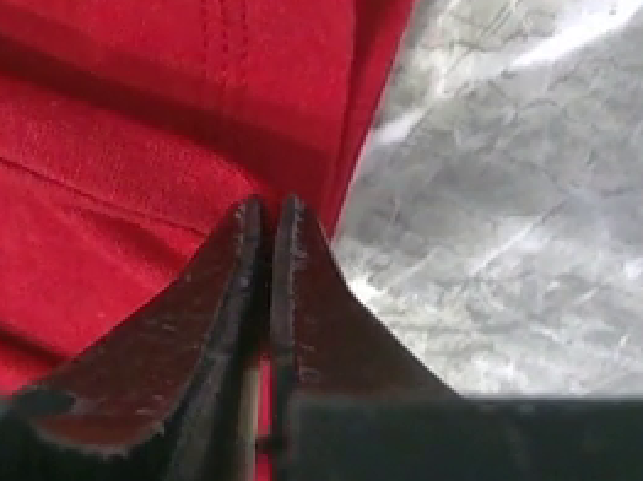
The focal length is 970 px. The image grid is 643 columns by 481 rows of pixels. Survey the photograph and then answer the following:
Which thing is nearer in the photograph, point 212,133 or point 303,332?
point 303,332

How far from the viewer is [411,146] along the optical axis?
16.3cm

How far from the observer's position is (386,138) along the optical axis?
0.162 metres

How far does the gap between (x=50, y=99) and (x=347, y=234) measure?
5.8 cm

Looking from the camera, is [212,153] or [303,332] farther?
[212,153]

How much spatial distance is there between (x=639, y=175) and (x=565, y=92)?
0.064ft

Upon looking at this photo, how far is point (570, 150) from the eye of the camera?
0.157m

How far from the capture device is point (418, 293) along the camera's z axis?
183 millimetres

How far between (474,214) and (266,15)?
0.169 feet

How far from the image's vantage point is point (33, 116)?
0.160 metres

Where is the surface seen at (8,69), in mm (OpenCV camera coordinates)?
(-55, -30, 165)

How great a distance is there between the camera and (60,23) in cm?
15.7

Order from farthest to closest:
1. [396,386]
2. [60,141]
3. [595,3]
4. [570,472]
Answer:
[60,141], [595,3], [396,386], [570,472]

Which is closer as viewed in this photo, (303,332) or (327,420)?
(327,420)

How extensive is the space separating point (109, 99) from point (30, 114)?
1.3 cm

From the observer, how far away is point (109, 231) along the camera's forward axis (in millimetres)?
176

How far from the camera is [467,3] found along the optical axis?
144 mm

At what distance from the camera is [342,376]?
0.084 m

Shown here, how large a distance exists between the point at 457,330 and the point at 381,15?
0.068 meters

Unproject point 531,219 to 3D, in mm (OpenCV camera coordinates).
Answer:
(36, -4, 167)

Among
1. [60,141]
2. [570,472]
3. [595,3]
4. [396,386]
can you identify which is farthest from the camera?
[60,141]

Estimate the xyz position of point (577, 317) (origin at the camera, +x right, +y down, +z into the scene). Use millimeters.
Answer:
(46, 14, 179)

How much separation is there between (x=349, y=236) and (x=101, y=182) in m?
0.046
